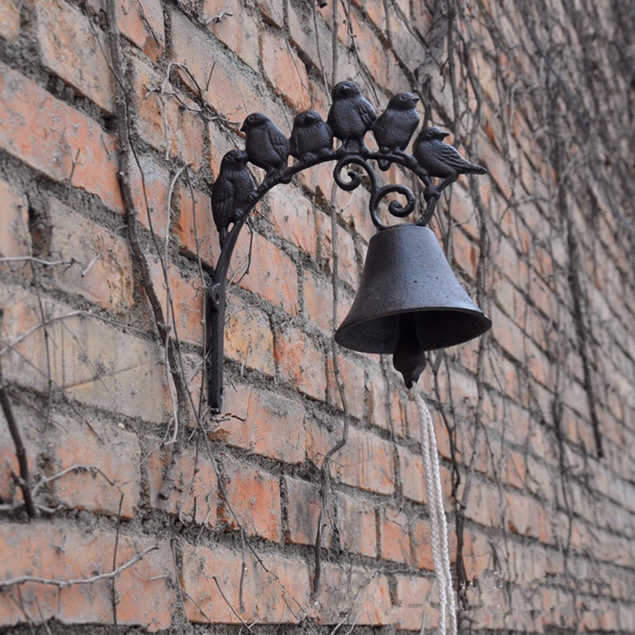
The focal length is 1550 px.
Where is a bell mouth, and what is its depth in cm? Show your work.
Location: (426, 326)
Opposite edges: (335, 337), (491, 322)
Size in the image = sqrt((491 - 335)**2 + (337 - 322)**2) = 157 px
True size ~ 12.6 cm
Distance from the camera = focal length * true size / size in the image = 1550 * 12.6 / 157 = 124.4 cm
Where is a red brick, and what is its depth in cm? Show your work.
Location: (256, 586)
Opposite edges: (182, 580), (308, 595)
Size in the image = sqrt((308 - 182)**2 + (595 - 580)**2) = 127 px
True size ~ 9.6 cm
Distance from the camera = focal length * true size / size in the image = 1550 * 9.6 / 127 = 117.2 cm
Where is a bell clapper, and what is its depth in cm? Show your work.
Location: (409, 350)
Opposite edges: (407, 313), (410, 388)
Size in the image = sqrt((410 - 407)**2 + (388 - 313)**2) = 75 px
True size ~ 5.8 cm
Distance from the camera = focal length * true size / size in the image = 1550 * 5.8 / 75 = 119.9 cm
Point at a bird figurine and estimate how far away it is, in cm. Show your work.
Location: (230, 192)
Opposite edges: (220, 246), (239, 150)
Size in the image = sqrt((239 - 220)**2 + (246 - 150)**2) = 98 px
True size ~ 7.6 cm
Distance from the camera = focal length * true size / size in the image = 1550 * 7.6 / 98 = 120.2 cm
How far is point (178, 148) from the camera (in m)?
1.182
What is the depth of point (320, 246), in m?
1.404
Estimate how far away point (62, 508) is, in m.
1.003
